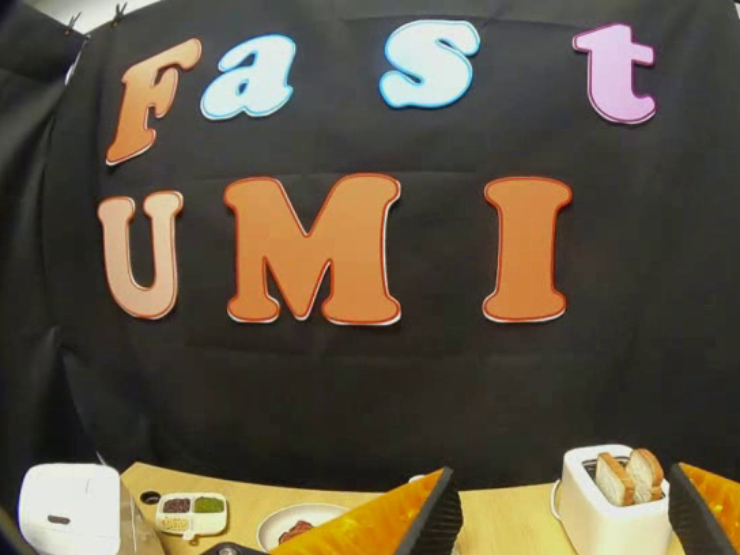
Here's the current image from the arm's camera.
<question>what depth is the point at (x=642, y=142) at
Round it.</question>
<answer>approximately 27 inches</answer>
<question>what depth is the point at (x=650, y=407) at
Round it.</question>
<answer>approximately 28 inches</answer>
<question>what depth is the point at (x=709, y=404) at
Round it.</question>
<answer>approximately 26 inches</answer>
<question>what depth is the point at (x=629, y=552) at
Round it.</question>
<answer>approximately 15 inches</answer>
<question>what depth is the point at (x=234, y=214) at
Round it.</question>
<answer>approximately 33 inches</answer>
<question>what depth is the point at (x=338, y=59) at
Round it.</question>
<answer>approximately 31 inches</answer>
